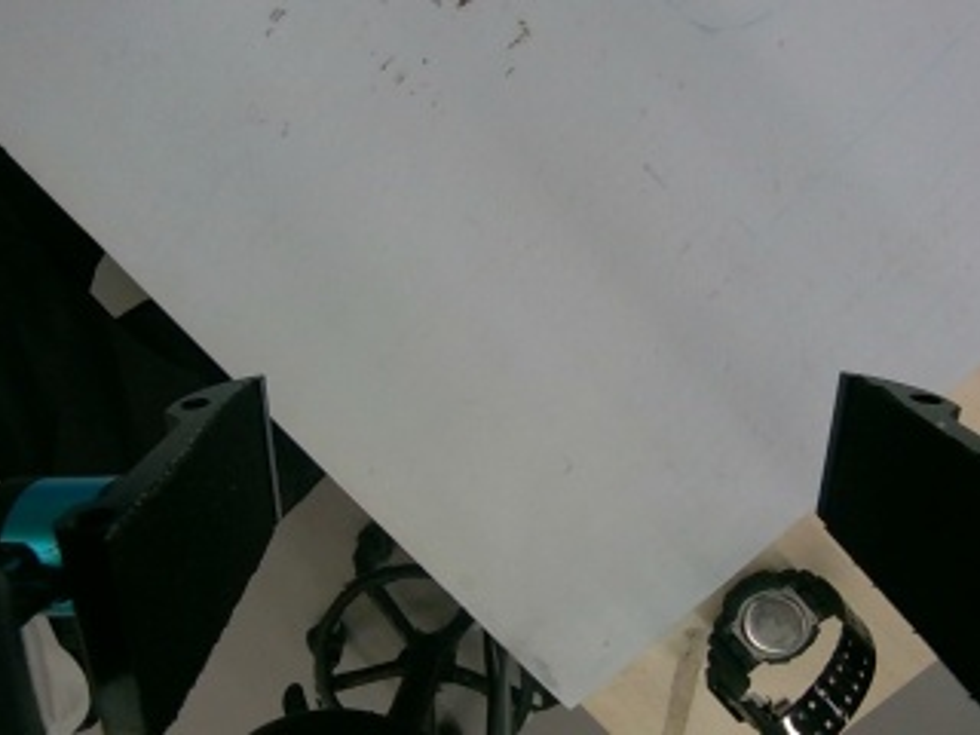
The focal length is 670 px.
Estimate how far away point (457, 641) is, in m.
1.020
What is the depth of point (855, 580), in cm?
35.8
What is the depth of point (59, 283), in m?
0.441
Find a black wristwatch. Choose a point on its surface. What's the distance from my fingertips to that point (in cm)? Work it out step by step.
Where the fingertips would meet: at (529, 405), depth ≈ 11.2 cm
Black wristwatch: at (776, 644), depth ≈ 35.9 cm
Forward = object depth - fingertip depth = 35.9 - 11.2 = 24.7 cm
Right of the fingertips ≈ 15.4 cm
Down from the fingertips ≈ 14.5 cm
Distance = sqrt(forward^2 + right^2 + down^2) = sqrt(24.7^2 + 15.4^2 + 14.5^2) = 32.5 cm
